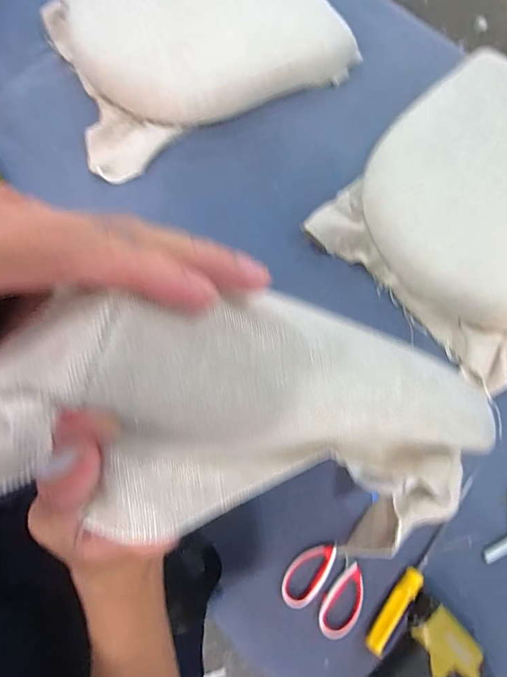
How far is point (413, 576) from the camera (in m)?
0.57
